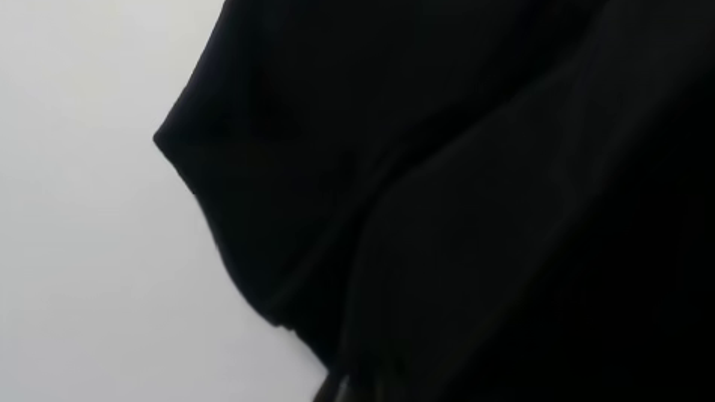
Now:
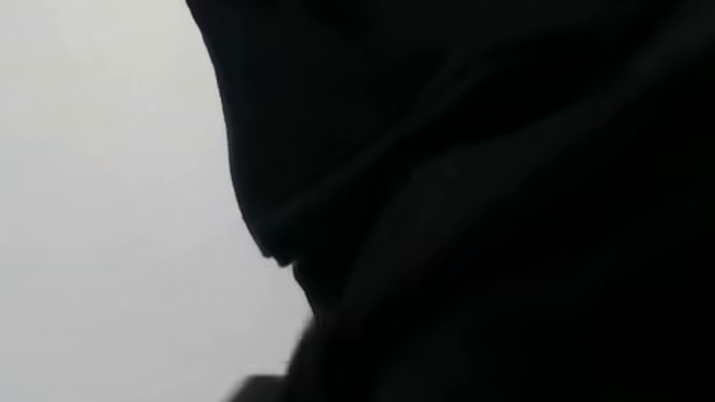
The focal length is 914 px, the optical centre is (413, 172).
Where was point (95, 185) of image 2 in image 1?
[130, 94]
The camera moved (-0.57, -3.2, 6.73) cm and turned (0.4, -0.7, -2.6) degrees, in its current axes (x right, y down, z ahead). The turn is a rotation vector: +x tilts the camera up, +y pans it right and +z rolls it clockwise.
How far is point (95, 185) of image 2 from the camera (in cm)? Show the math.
Same point in image 1: (130, 94)
Lens distortion: small
Corrected for the turn = (130, 94) rotated by (-0.4, 0.7, 2.6) degrees = (146, 88)
Parallax in y = 88 - 185 = -97 px
Pixels from centre = 88 - 172 = -84 px
Depth = (focal length × move down - pixels from centre × move ahead) / parallax = (914 × (-3.2) - (-84) × 6.73) / (-97) = (-2924.8 - (-565.32)) / (-97) = -2359.48 / (-97) = 24.3 cm
